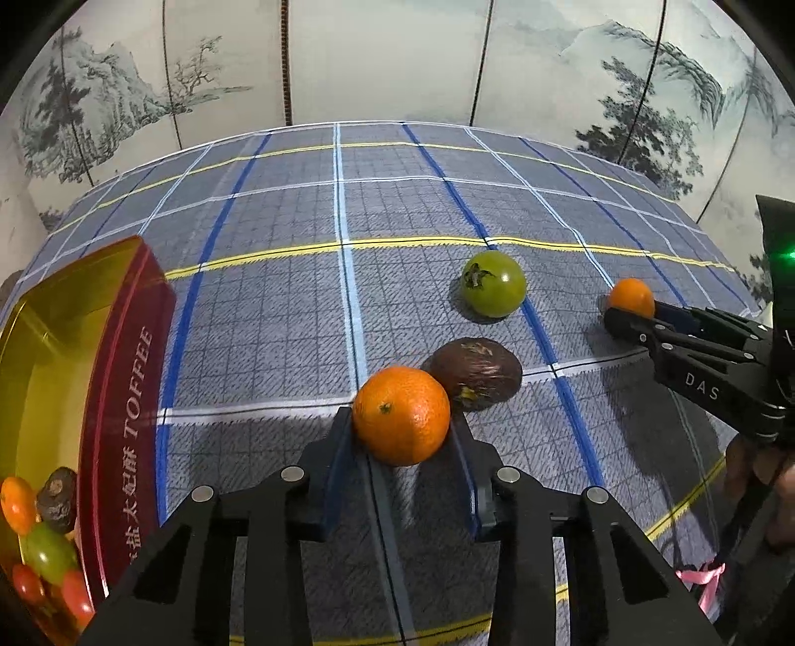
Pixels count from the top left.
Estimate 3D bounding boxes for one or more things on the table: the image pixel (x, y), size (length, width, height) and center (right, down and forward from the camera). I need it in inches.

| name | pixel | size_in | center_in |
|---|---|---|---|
| green tomato | [493, 284] | [1.2, 1.1, 1.2] | [2.0, -0.6, 6.3] |

